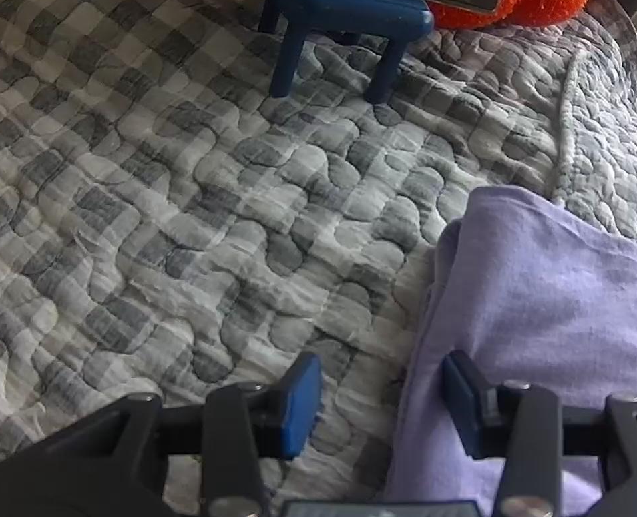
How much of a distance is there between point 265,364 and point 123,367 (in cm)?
4.9

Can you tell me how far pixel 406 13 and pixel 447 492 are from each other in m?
0.20

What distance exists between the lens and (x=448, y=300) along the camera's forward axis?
16.8cm

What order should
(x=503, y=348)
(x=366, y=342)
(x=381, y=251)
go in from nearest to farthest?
(x=503, y=348), (x=366, y=342), (x=381, y=251)

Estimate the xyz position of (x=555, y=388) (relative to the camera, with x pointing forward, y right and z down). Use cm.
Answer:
(15.1, 7.9, 4.5)

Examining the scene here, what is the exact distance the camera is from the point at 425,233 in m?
0.21

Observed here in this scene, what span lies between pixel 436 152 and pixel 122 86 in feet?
0.51

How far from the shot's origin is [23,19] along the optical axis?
0.693 ft

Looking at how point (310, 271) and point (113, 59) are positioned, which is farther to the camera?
point (113, 59)

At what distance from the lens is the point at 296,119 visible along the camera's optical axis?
0.748ft

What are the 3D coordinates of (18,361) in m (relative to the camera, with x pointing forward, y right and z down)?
(0.147, -0.104, 0.035)

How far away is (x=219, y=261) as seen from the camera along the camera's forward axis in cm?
18.4

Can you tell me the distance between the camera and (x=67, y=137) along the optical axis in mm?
197

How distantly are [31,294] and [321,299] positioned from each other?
109 millimetres

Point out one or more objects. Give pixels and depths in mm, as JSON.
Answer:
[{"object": "quilted bed", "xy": [154, 212], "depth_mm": 188}]

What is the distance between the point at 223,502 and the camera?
0.07m

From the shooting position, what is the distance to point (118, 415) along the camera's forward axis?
0.284ft

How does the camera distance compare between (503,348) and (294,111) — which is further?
(294,111)
